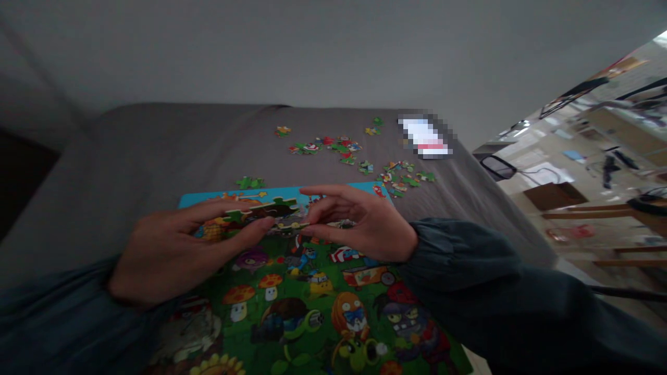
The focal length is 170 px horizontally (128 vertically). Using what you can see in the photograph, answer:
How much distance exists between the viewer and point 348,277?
0.666 feet

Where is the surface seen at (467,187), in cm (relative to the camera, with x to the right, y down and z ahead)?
(25.5, -0.1, 32.9)

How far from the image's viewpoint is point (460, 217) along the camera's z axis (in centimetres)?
28.7

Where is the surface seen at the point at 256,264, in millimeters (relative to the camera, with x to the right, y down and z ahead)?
(-95, 117, 193)

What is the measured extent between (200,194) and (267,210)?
16.1cm

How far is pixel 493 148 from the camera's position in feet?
3.914

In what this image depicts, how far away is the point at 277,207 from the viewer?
0.146 meters

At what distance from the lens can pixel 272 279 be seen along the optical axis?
0.188 meters

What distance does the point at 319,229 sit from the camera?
0.165m

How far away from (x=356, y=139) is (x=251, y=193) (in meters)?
0.245

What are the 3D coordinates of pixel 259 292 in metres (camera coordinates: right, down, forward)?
(-0.085, 0.148, 0.179)

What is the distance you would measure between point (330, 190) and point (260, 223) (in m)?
0.072

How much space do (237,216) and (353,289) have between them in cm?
17.3

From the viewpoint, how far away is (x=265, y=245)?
0.205 metres

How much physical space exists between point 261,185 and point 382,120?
1.115 feet

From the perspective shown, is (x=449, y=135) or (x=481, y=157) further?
(x=481, y=157)

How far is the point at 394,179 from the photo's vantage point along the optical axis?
1.014 ft

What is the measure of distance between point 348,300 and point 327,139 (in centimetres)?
33.3

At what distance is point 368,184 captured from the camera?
11.55 inches
